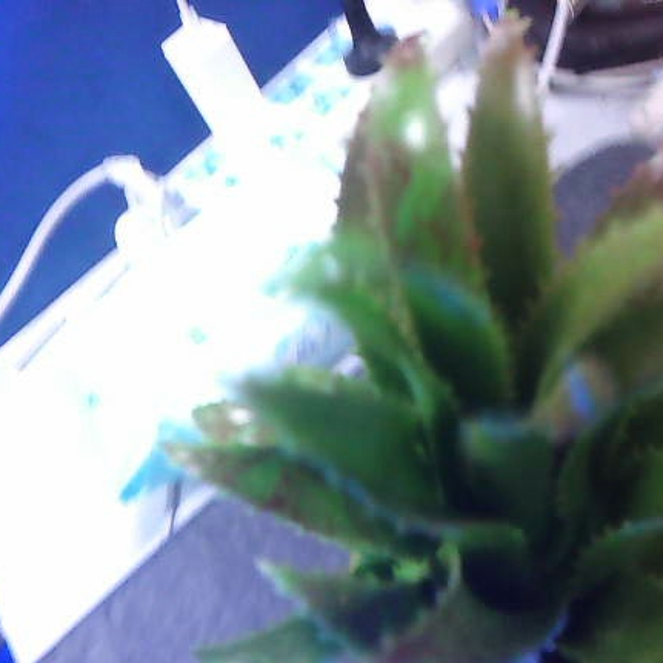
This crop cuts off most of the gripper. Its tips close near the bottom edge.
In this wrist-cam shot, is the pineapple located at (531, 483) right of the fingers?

yes

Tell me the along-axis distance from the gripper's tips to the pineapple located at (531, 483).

0.9 cm ahead.

